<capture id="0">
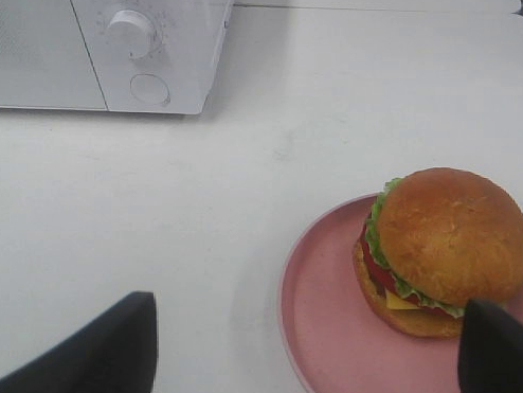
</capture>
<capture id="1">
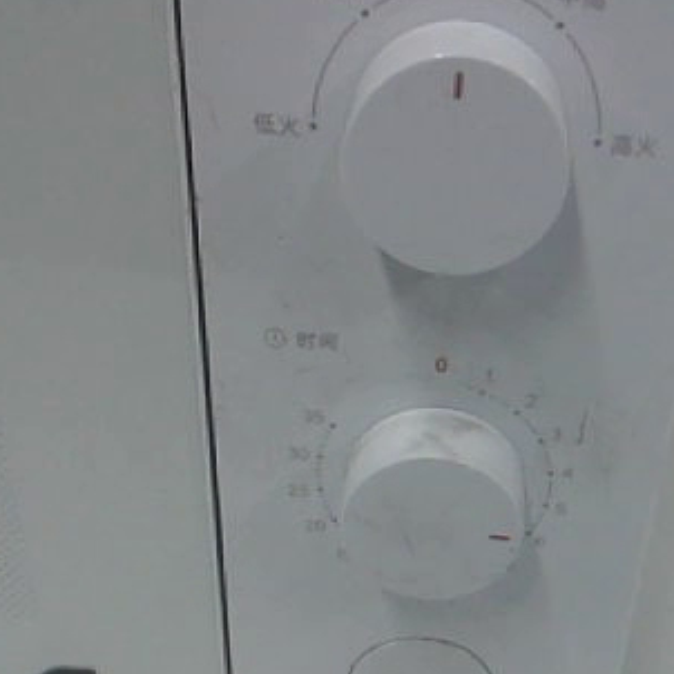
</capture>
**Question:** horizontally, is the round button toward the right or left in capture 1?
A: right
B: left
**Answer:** A

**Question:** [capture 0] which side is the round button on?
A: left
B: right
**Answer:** A

